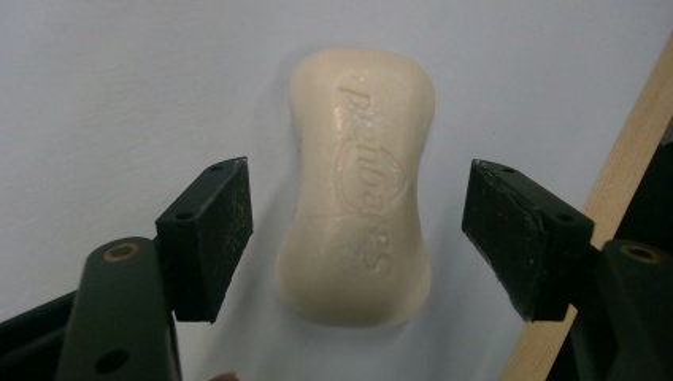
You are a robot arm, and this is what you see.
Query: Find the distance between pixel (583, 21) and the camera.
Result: In camera coordinates, pixel (583, 21) has a depth of 0.154 m.
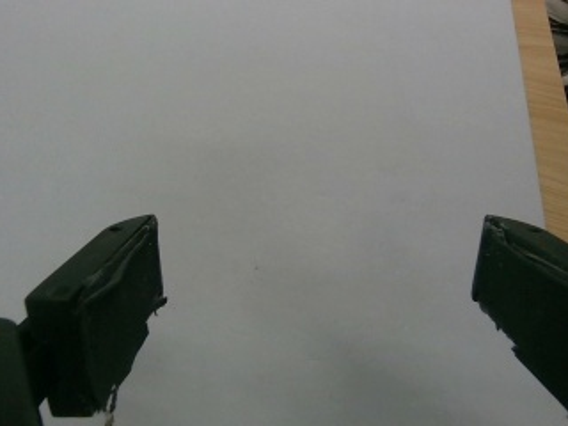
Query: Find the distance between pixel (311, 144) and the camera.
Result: In camera coordinates, pixel (311, 144) has a depth of 0.186 m.
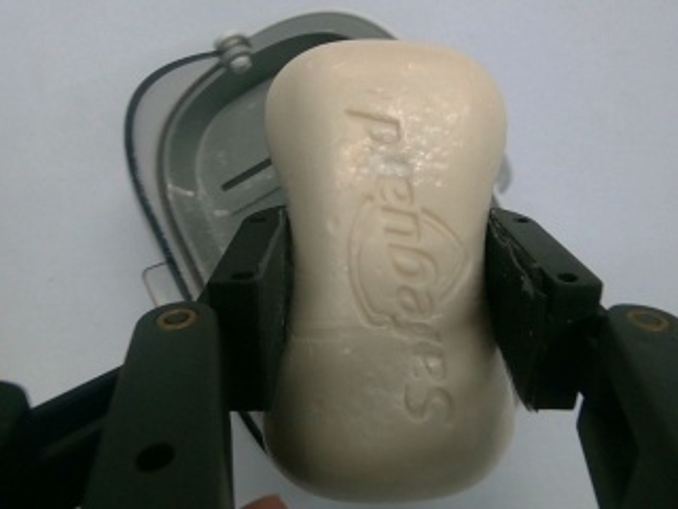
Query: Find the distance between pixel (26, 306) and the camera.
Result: In camera coordinates, pixel (26, 306) has a depth of 0.155 m.
